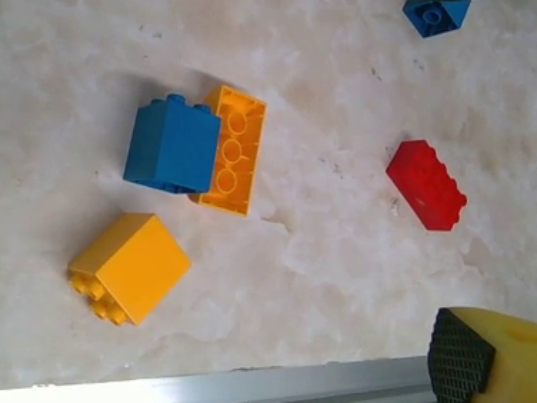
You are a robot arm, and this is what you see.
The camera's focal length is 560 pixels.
Operator: In the camera image, which way does the gripper travel when it goes straight from the orange brick at <233, 147> over to the red brick at <426, 185>: right or left?
A) right
B) left
Robot: A
Operator: To shift the view from the orange brick at <233, 147> toward the red brick at <426, 185>, should the camera pan right or left?
A) right
B) left
Robot: A
